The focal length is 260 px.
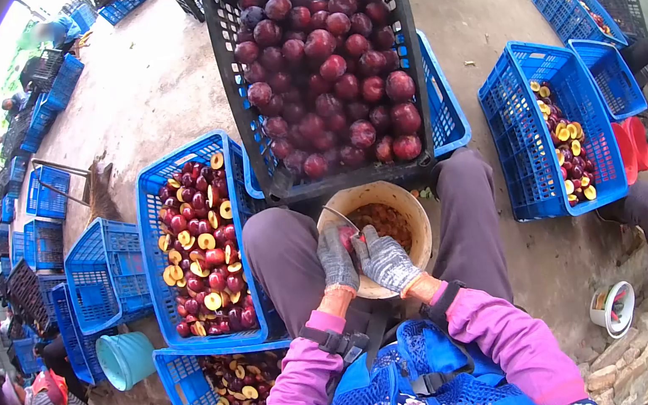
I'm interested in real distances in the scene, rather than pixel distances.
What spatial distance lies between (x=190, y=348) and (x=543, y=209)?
1.09 m

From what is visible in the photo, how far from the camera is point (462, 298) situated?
31.5 cm

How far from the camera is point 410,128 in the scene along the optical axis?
435 mm

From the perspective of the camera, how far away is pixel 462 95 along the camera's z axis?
0.88 metres

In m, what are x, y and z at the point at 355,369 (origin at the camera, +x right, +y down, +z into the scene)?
(0.038, 0.230, 0.301)

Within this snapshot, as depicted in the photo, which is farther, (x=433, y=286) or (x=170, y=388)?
(x=170, y=388)

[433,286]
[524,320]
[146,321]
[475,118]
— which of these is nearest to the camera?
[524,320]

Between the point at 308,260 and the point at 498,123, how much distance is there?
2.602 feet

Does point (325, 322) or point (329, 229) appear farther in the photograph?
point (329, 229)

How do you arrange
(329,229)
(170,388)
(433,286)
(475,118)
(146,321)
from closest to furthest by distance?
(433,286), (329,229), (170,388), (475,118), (146,321)

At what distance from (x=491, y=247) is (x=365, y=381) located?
0.960 ft

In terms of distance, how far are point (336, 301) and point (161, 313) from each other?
0.57 metres

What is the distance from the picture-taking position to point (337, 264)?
40.6 centimetres

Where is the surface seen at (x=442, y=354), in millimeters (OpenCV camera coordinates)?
(176, 235, 314)

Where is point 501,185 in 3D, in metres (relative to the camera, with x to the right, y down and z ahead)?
(0.623, -0.064, 0.757)

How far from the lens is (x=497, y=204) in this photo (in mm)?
759

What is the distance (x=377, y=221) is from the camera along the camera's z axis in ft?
2.68

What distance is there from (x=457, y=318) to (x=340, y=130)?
40.4 centimetres

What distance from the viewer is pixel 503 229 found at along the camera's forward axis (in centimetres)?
74.8

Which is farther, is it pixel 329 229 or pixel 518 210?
pixel 518 210

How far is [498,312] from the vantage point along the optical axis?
277 mm

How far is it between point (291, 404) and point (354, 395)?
0.10 metres

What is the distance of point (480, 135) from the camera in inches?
31.44
